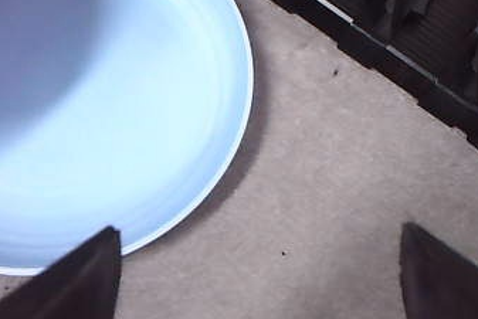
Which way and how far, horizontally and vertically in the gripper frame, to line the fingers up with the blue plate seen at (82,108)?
left: 9.1 centimetres, down: 5.4 centimetres

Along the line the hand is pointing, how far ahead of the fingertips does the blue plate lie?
20.0 centimetres

